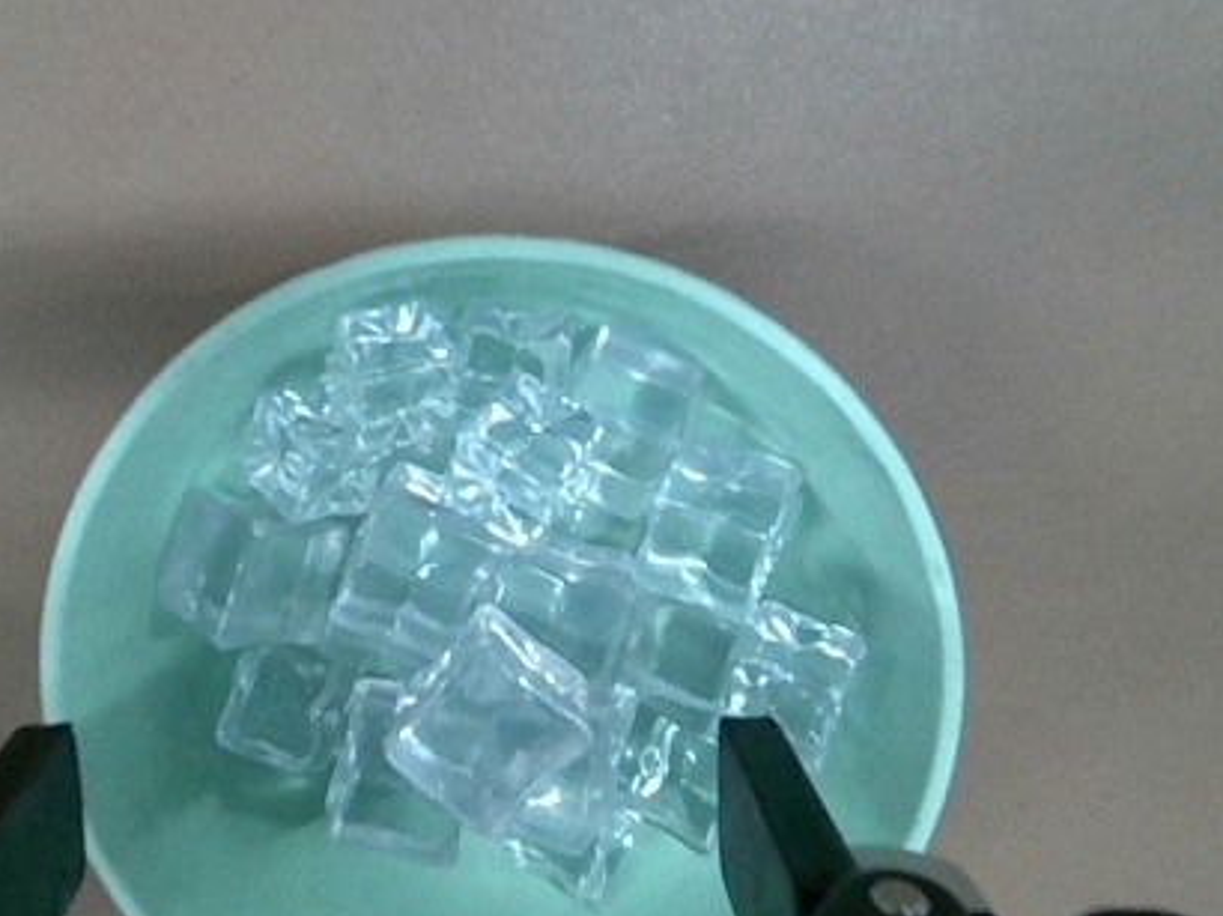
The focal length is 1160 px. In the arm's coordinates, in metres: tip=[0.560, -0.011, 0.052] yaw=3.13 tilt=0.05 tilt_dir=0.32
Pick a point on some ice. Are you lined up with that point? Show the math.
Ice: pixel (490, 714)
Spot straight below the gripper: (420, 652)
Offset right in the picture ≈ 0.011 m
Offset up in the picture ≈ -0.012 m
Picture right, in the arm's axes = (cos(yaw), sin(yaw)) = (cos(3.13), sin(3.13)) = (-1.000, 0.012)
Picture up, in the arm's axes = (-sin(yaw), cos(yaw)) = (-0.012, -1.000)
Move = offset right * picture right + offset up * picture up = 0.011 * (-1.000, 0.012) + (-0.012) * (-0.012, -1.000) = (-0.011, 0.012) m
Target = tip + move = (0.560, -0.011) + (-0.011, 0.012) = (0.549, 0.001) m
Length of the move = sqrt((-0.011)^2 + 0.012^2) = 0.016 m
Lined up (within 0.02 m)? 0.016 < 0.02, so yes
